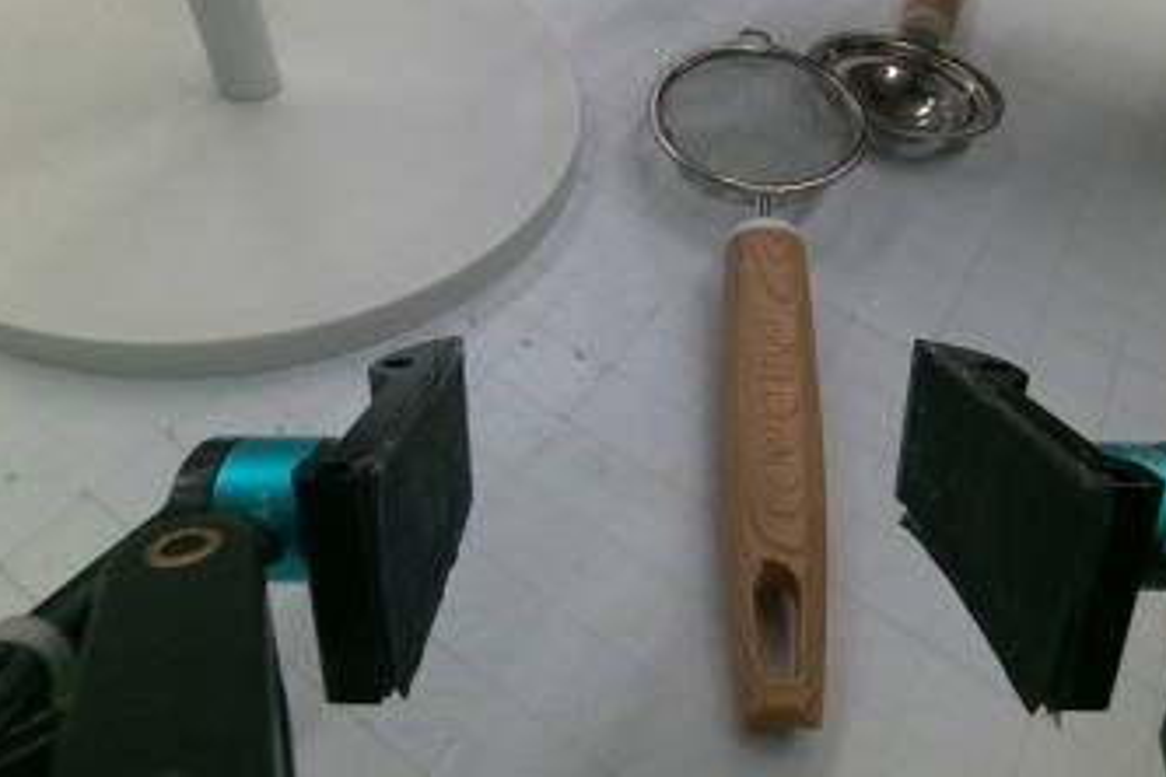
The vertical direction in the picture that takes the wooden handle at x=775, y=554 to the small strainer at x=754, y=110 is up.
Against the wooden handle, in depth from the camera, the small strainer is farther.
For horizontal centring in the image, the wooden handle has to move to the left.
